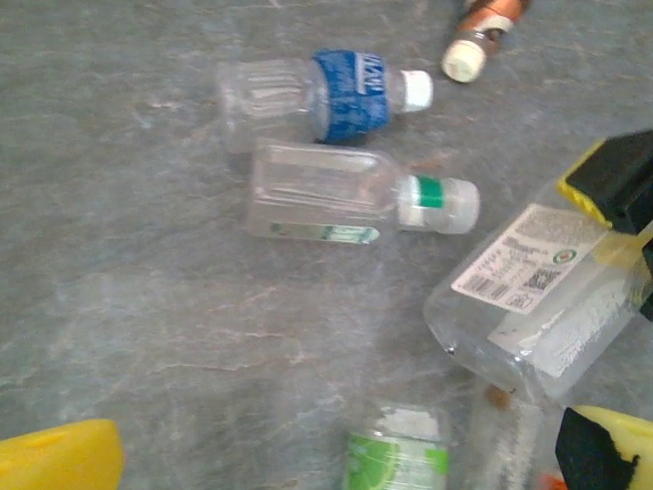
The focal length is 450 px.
the blue bottle at (342, 93) distance from fingertips ... 26.2 centimetres.
